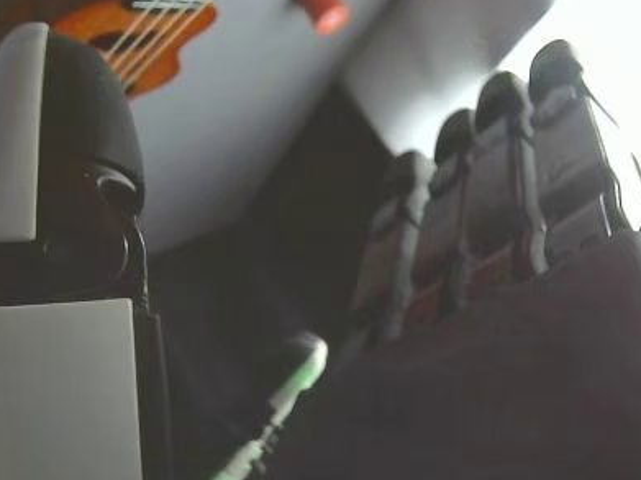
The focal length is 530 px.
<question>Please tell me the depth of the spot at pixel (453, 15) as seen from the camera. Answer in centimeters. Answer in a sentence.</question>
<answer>The spot at pixel (453, 15) has a depth from the camera of 47.5 cm.</answer>
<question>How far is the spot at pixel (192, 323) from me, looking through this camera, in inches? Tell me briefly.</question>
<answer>The spot at pixel (192, 323) sits 32.3 in from the camera.</answer>
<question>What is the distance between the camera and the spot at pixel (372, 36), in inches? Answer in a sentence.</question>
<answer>The range from the camera to the spot at pixel (372, 36) is 21.6 in.</answer>
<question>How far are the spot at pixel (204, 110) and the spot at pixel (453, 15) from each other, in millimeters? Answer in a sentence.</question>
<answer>As the crow flies, the spot at pixel (204, 110) to the spot at pixel (453, 15) is 247 mm.</answer>
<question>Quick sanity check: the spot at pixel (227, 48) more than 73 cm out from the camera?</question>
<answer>No</answer>
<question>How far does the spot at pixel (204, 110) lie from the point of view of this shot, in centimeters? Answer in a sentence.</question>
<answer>The distance from the camera to the spot at pixel (204, 110) is 50.6 cm.</answer>
